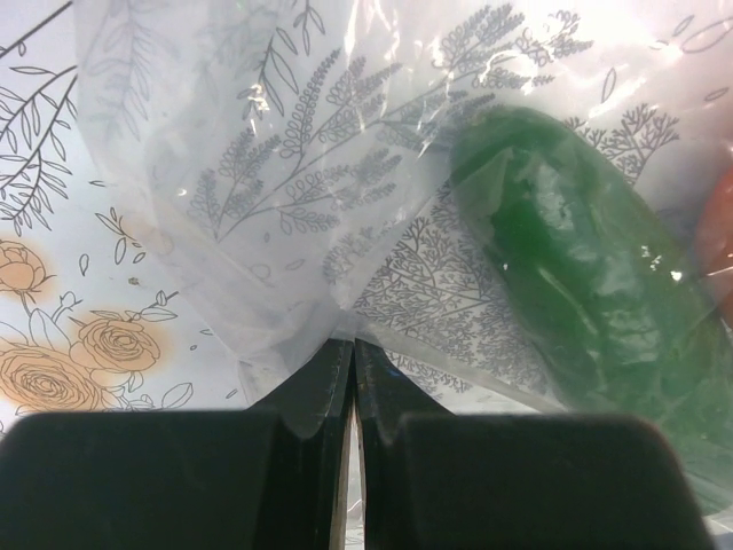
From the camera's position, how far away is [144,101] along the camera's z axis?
106 mm

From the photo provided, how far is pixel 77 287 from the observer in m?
0.141

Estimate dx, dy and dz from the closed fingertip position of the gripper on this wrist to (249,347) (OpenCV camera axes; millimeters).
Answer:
(-36, 6, 6)

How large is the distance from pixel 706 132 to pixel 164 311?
0.160 metres

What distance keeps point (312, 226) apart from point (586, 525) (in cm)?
10.7

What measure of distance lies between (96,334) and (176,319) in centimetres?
3.1

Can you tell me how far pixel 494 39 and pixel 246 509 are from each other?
0.338 feet

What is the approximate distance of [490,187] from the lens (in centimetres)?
10.4

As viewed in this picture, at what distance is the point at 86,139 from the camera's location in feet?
0.368

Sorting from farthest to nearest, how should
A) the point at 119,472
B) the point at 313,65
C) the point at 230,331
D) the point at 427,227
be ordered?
the point at 230,331
the point at 427,227
the point at 313,65
the point at 119,472

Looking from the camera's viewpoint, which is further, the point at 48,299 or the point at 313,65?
the point at 48,299

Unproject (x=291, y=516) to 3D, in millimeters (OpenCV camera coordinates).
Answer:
(-6, 22, 42)

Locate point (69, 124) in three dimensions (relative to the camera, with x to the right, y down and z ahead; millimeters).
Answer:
(-71, -38, 110)

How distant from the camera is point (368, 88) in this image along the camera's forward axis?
0.104 meters

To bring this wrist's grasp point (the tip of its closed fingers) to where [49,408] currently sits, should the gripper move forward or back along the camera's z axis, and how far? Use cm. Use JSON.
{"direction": "forward", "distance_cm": 3.0}

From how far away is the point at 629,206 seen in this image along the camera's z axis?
103 mm

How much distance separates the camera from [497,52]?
0.325 ft

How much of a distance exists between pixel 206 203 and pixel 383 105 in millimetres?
54

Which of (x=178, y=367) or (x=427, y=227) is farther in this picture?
(x=178, y=367)

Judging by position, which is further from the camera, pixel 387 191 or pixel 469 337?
pixel 469 337

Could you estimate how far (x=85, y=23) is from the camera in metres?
0.097

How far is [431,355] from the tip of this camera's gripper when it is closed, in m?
0.030

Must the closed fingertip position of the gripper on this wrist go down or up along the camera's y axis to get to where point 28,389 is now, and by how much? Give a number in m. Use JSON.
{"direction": "down", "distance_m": 0.025}

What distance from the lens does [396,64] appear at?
0.101 metres

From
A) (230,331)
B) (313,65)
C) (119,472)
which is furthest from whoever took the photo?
(230,331)

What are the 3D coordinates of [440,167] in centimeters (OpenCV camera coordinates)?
(2.1, -2.9, 11.5)
